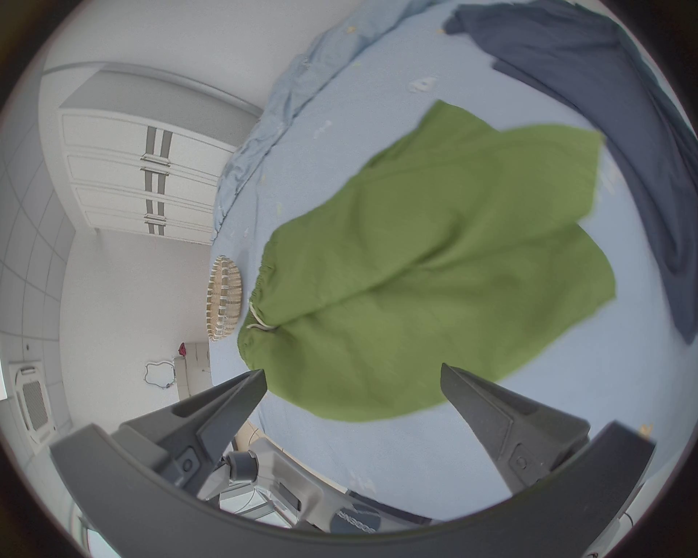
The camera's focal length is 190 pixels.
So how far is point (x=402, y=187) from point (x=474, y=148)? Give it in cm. 8 cm
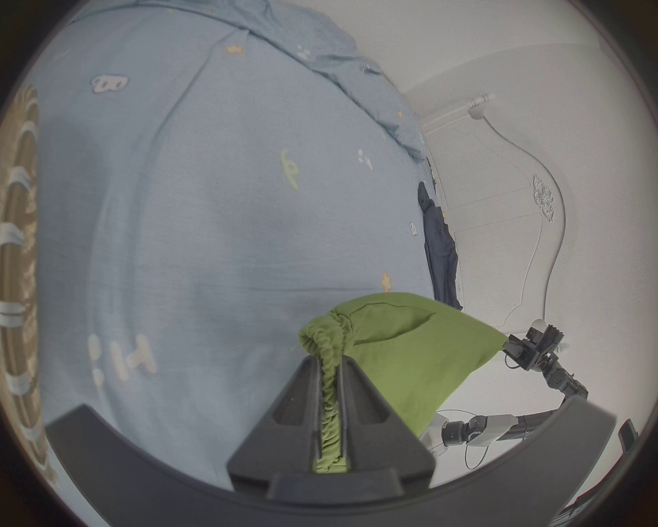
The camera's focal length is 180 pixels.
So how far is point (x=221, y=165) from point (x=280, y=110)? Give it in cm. 13 cm
